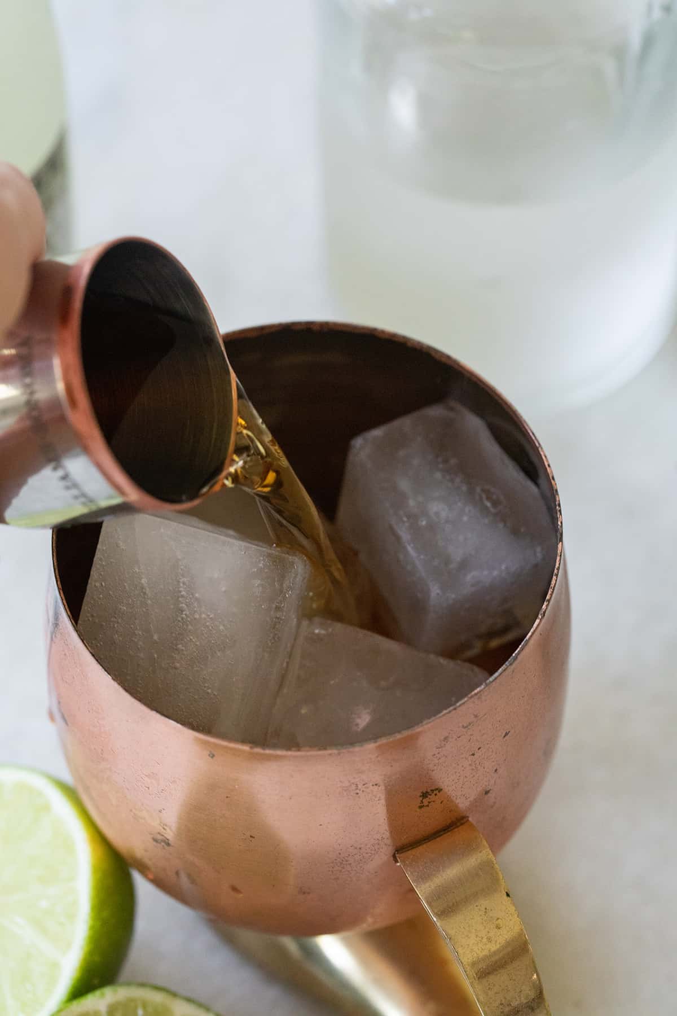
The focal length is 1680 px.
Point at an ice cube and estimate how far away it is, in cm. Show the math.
Location: (447, 530)
Opposite edges: (398, 419), (497, 640)
Apparent size = √((497 - 398)² + (640 - 419)²) = 242 px
Actual size ≈ 4.0 cm
Distance = focal length · actual size / apparent size = 1680 · 4.0 / 242 = 27.8 cm
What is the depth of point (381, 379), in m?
0.282
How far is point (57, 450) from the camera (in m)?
0.198
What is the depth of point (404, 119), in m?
0.371
